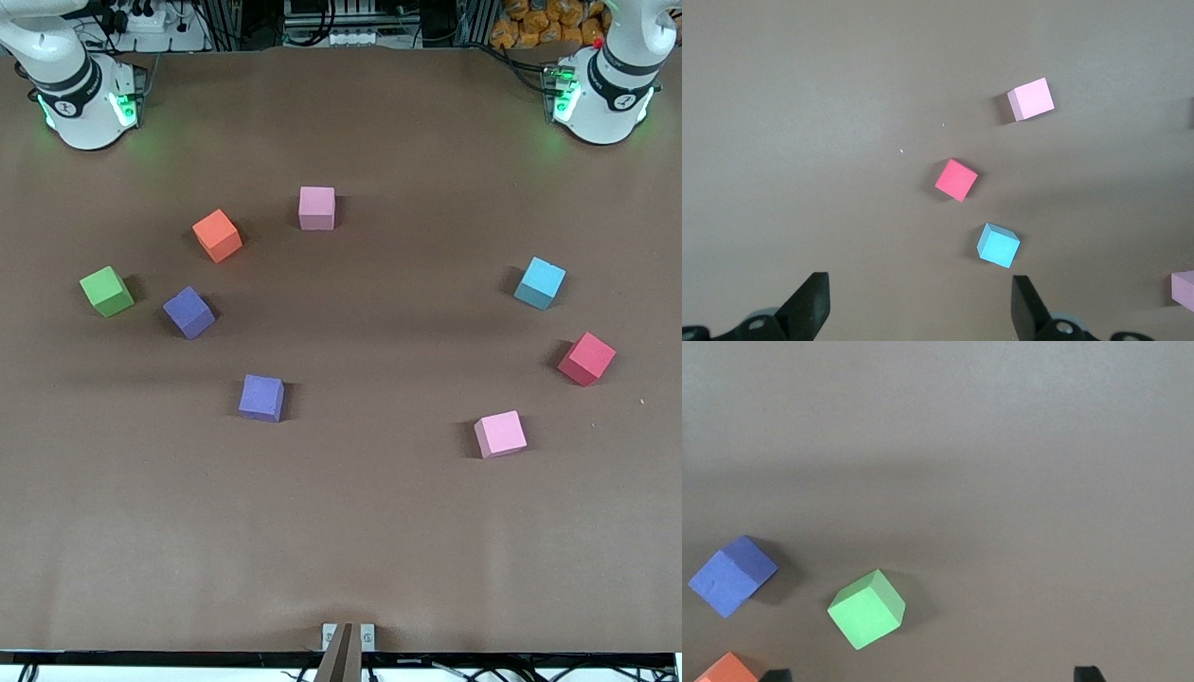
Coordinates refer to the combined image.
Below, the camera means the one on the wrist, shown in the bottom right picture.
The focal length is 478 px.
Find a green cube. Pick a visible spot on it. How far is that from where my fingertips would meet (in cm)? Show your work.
Where the fingertips would meet: pixel (935, 673), depth ≈ 16.4 cm
Green cube: pixel (865, 607), depth ≈ 53.2 cm
Forward = object depth − fingertip depth = 53.2 − 16.4 = 36.8 cm
Right of the fingertips ≈ -10.2 cm
Down from the fingertips ≈ 6.0 cm
Distance = √(forward² + right² + down²) = √(36.8² + (-10.2)² + 6.0²) = 38.7 cm
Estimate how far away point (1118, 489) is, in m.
0.57
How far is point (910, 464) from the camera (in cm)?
56.1
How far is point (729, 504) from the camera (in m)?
0.57
